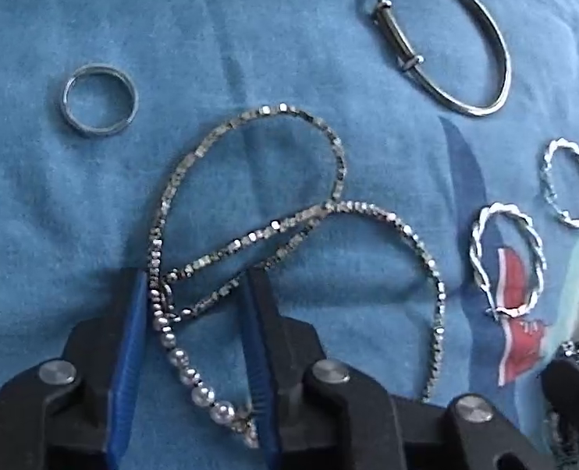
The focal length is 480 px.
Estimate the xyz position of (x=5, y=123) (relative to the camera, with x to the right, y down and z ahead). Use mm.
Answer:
(-71, -27, 103)

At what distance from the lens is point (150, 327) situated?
10.8cm

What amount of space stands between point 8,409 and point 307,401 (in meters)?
0.049

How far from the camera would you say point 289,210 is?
0.412 feet

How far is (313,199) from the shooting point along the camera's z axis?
0.423 ft

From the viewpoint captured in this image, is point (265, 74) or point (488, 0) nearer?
point (265, 74)

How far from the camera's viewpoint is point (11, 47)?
0.107 metres

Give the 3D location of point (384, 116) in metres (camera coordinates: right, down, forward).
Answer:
(0.031, -0.036, 0.146)

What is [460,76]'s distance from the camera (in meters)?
0.167

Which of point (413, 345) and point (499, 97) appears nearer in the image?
point (413, 345)

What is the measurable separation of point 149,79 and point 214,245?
0.159 feet

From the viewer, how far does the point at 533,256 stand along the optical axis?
16.0cm

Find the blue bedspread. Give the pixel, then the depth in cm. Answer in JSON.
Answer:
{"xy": [241, 5], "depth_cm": 13.7}

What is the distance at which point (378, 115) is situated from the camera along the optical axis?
0.474 ft

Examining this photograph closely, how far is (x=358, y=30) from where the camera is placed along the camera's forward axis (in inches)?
6.00

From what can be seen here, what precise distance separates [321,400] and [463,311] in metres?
0.077

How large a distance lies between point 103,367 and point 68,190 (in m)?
0.050

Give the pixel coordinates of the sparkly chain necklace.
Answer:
[280, 216]
